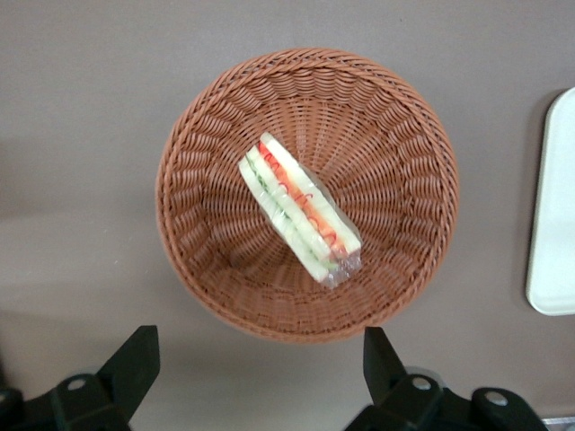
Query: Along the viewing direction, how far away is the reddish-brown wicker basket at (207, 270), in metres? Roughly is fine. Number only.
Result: 0.37
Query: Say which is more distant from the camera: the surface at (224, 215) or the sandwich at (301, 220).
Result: surface at (224, 215)
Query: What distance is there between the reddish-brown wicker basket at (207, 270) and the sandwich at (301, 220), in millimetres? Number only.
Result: 141
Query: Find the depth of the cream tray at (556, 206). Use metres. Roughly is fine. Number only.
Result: 0.39
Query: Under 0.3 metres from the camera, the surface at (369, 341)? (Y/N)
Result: Y
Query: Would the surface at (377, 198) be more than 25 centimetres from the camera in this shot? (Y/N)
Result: Y
